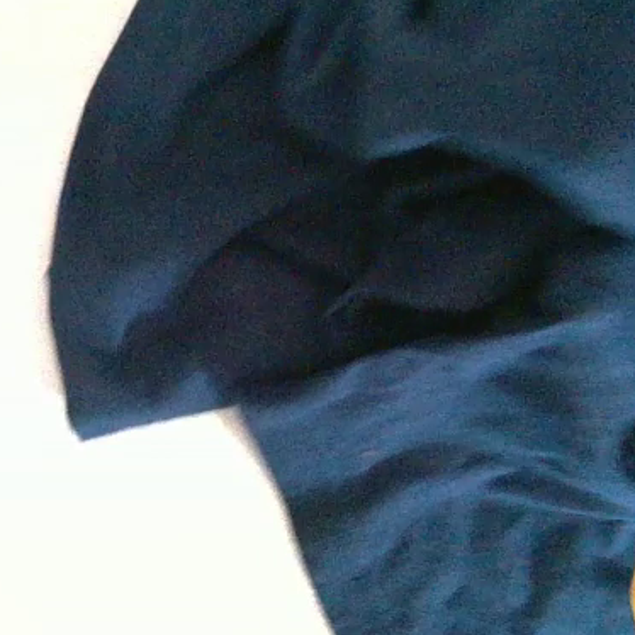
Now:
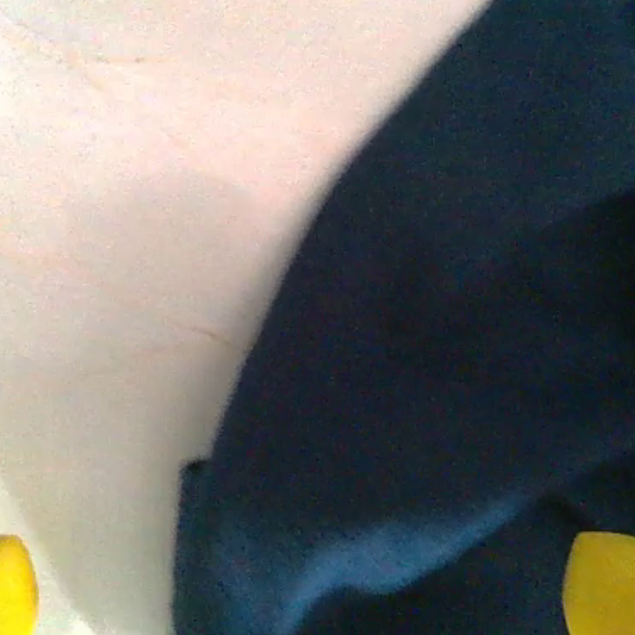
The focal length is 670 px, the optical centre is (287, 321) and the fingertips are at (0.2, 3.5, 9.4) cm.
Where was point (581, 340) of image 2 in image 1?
[250, 152]
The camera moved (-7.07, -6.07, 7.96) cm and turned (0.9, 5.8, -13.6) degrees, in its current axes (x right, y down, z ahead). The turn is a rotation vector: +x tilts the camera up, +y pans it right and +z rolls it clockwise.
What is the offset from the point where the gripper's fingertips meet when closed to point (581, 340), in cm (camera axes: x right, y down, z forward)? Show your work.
In image 1: (250, 152)
Lens distortion: small
With the camera's turn undone = (250, 152) rotated by (-0.9, -5.8, 13.6) degrees = (222, 150)
Disparity in x = 222 - 581 = -359 px
Pixels from centre = 222 - 287 = -65 px
Depth = (focal length * move right - pixels from centre * move ahead) / disparity = (670 * (-7.07) - (-65) * 7.96) / (-359) = (-4736.9 - (-517.4)) / (-359) = -4219.5 / (-359) = 11.8 cm
Right of the camera = (x - centre x) * depth / focal length = (581 - 287) * 11.8 / 670 = 5.2 cm
Down from the camera = (y - centre y) * depth / focal length = (340 - 321) * 11.8 / 670 = 0.3 cm
Offset = (right, down, depth) - fingertips = (5.2, 0.3, 11.8) - (0.2, 3.5, 9.4) = (5.0, -3.2, 2.4) cm
If I closed now, would that point be between the fingertips? no
